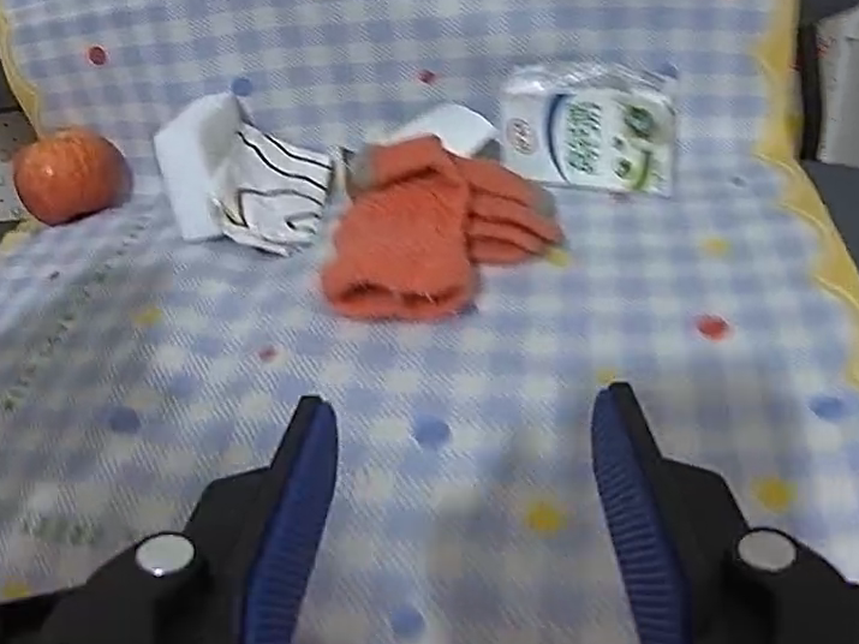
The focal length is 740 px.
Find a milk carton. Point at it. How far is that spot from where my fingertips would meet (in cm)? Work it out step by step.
Where the fingertips would meet: pixel (465, 439), depth ≈ 12.9 cm
Milk carton: pixel (591, 143), depth ≈ 45.4 cm
Forward = object depth − fingertip depth = 45.4 − 12.9 = 32.5 cm
Right of the fingertips ≈ 8.1 cm
Down from the fingertips ≈ -9.3 cm
Total distance = √(forward² + right² + down²) = √(32.5² + 8.1² + (-9.3)²) = 34.8 cm
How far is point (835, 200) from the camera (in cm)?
41.5
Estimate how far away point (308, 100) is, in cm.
50.2
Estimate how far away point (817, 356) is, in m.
0.31
